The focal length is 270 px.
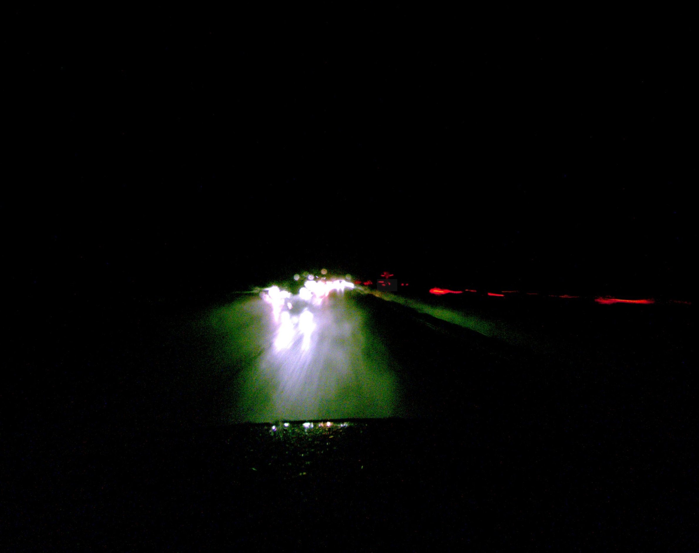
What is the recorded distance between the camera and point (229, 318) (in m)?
13.2

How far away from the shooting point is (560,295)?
1922 centimetres

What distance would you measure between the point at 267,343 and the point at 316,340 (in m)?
1.43

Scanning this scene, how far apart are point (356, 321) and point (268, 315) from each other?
18.2ft

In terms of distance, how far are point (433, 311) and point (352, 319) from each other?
156 inches

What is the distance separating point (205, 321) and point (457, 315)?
36.4 feet

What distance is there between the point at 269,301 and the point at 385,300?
11.1m

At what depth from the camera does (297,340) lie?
25.8ft

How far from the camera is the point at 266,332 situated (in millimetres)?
9148

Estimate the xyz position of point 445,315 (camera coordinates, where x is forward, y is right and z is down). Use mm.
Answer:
(8281, 2928, 1196)

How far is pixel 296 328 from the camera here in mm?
9765

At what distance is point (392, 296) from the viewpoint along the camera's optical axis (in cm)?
1644

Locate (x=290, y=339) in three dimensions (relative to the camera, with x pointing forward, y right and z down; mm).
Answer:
(8015, -1806, 1906)

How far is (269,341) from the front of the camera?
306 inches

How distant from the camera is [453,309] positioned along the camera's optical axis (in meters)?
7.89

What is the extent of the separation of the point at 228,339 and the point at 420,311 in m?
6.95

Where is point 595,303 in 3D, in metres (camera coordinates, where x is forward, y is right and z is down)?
(16.56, 14.73, 1.65)

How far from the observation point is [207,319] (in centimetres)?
1349
